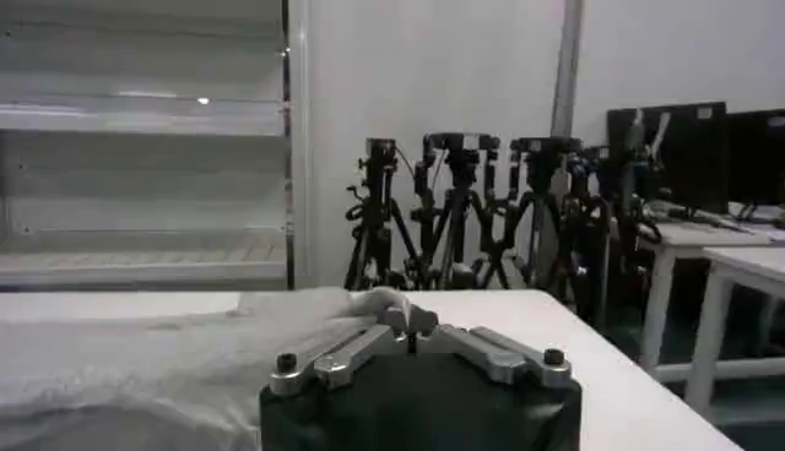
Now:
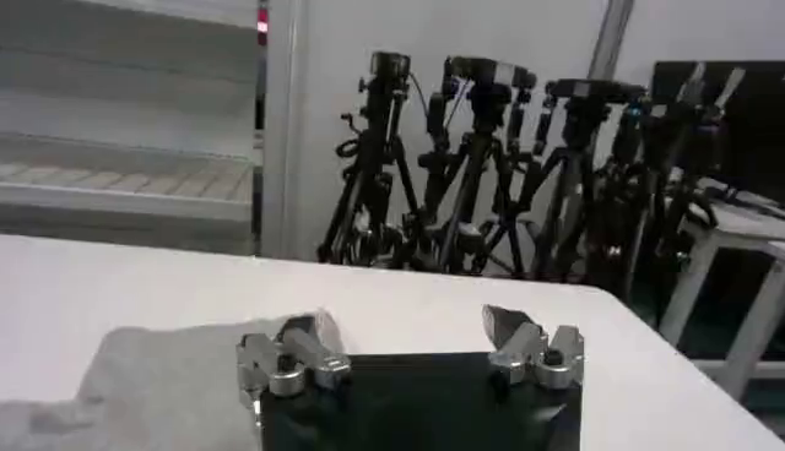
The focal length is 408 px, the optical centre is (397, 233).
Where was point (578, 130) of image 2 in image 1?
[538, 177]
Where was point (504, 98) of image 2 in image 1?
[473, 159]
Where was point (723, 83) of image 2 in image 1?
[657, 125]
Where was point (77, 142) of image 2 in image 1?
[144, 232]
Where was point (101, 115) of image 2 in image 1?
[161, 209]
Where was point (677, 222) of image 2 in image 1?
[634, 241]
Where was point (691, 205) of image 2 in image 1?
[640, 225]
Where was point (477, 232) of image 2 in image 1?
[469, 269]
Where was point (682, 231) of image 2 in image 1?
[641, 247]
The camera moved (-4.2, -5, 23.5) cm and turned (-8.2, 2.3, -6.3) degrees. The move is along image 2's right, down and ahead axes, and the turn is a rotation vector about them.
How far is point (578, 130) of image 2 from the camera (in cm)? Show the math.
Match in image 1: (538, 177)
Lens distortion: small
Without the rotation = (538, 177) rotated by (8.2, -2.3, 6.3) degrees = (532, 133)
Shift in x = 532 − 578 = -46 px
Pixels from centre = 532 − 397 = 135 px
Depth = (focal length × move right − pixels from centre × move ahead) ÷ shift = (408 × (-4.2) − 135 × 23.5) ÷ (-46) = (-1713.6 − 3172.5) ÷ (-46) = -4886.1 ÷ (-46) = 106.2 cm
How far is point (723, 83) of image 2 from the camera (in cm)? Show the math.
Match in image 1: (657, 125)
Lens distortion: small
Without the rotation = (657, 125) rotated by (8.2, -2.3, 6.3) degrees = (659, 93)
Shift in x = 659 − 723 = -64 px
Pixels from centre = 659 − 397 = 262 px
Depth = (focal length × move right − pixels from centre × move ahead) ÷ shift = (408 × (-4.2) − 262 × 23.5) ÷ (-64) = (-1713.6 − 6157) ÷ (-64) = -7870.6 ÷ (-64) = 123.0 cm
